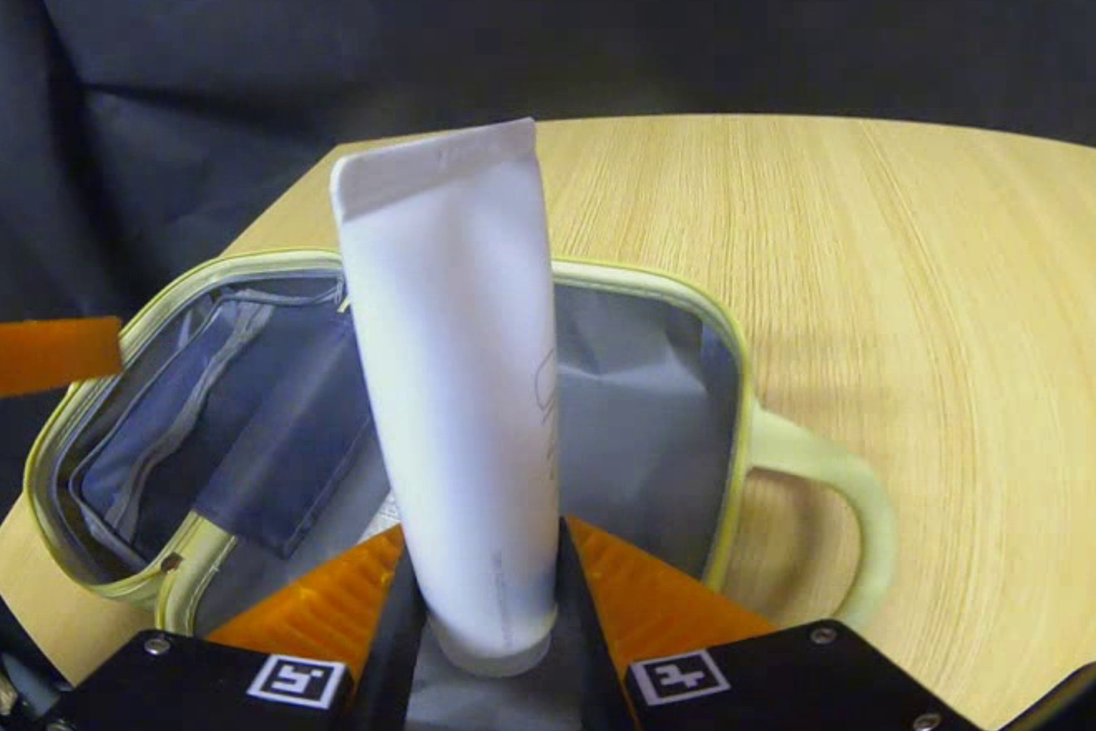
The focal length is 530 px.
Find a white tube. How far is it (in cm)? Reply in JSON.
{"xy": [455, 366], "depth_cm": 8.7}
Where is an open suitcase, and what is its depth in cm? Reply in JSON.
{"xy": [733, 348], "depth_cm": 21.1}
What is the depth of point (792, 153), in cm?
41.0
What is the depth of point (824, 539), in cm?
18.1
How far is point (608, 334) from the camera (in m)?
0.286
